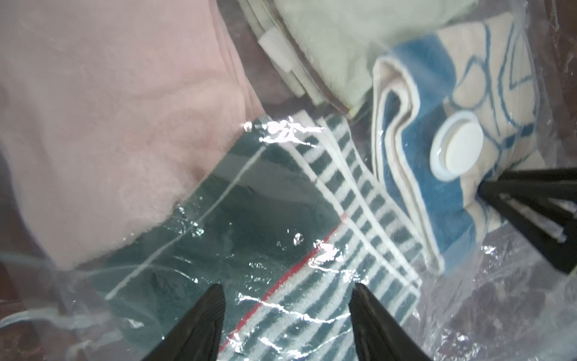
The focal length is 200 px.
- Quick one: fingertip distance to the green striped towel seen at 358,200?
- The green striped towel seen at 358,200 lies roughly 9.1 cm from the fingertips.
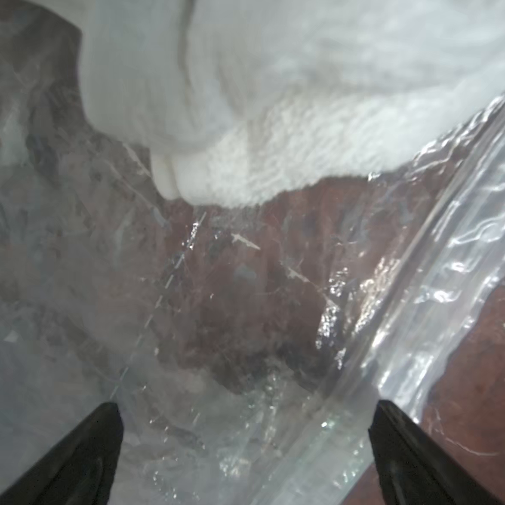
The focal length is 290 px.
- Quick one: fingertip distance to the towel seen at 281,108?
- The towel seen at 281,108 lies roughly 8.6 cm from the fingertips.
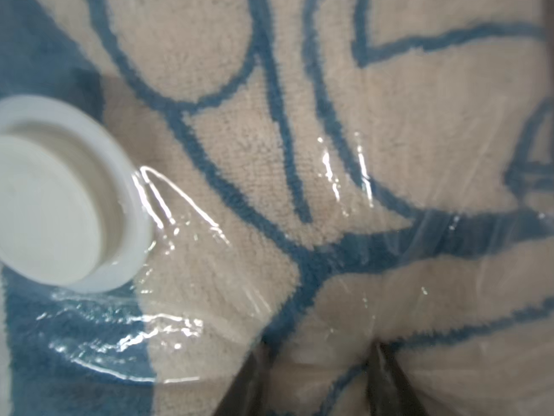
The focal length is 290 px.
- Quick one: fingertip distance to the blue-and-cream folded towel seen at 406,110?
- The blue-and-cream folded towel seen at 406,110 lies roughly 7.7 cm from the fingertips.
